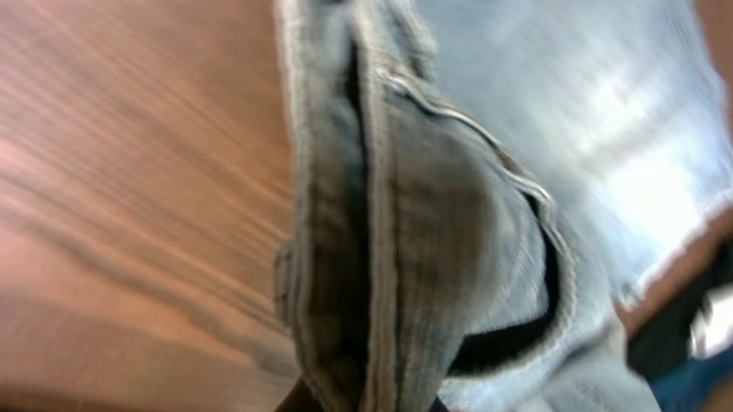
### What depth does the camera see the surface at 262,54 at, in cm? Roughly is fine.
roughly 20cm

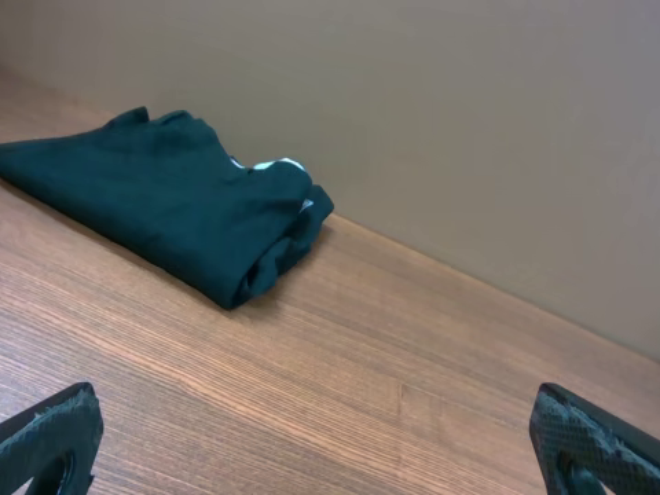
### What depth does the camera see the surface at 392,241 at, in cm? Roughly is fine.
roughly 63cm

